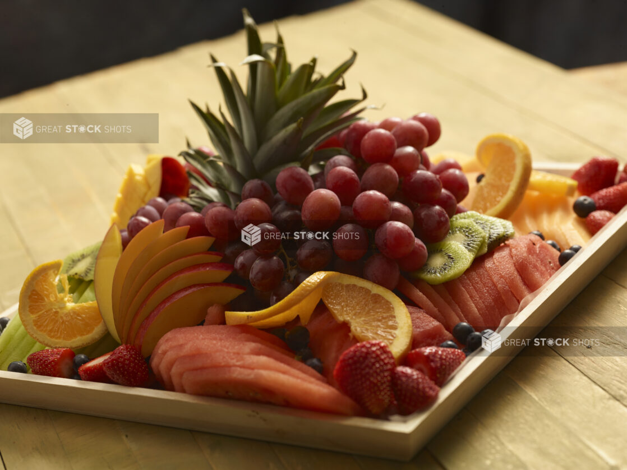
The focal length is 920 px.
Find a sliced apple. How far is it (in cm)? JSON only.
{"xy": [107, 276], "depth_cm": 63.4}
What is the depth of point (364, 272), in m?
0.608
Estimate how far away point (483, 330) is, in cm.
59.8
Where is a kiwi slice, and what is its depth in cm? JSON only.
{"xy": [489, 228], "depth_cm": 64.1}
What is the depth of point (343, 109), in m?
0.660
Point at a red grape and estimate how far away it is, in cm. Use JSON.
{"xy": [394, 239], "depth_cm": 59.1}
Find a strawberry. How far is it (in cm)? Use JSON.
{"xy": [367, 374], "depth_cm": 54.2}
